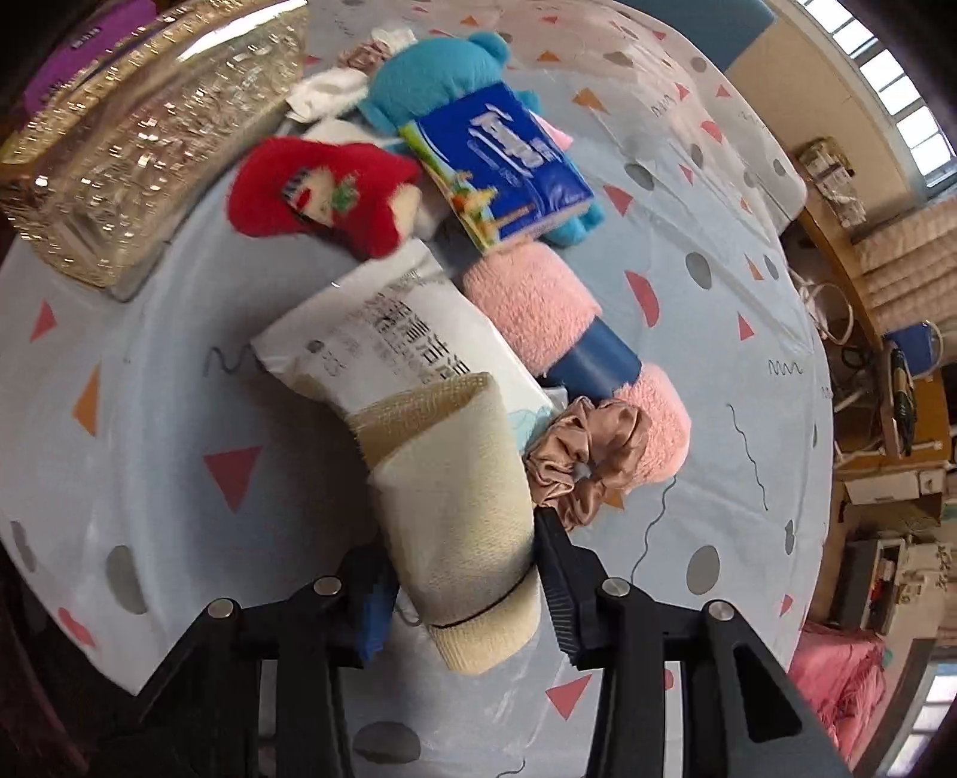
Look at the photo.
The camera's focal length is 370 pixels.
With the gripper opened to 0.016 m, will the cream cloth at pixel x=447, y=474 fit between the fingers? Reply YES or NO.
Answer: NO
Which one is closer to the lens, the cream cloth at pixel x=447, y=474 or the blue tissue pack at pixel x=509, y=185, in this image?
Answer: the cream cloth
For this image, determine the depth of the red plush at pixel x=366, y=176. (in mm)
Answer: around 110 mm
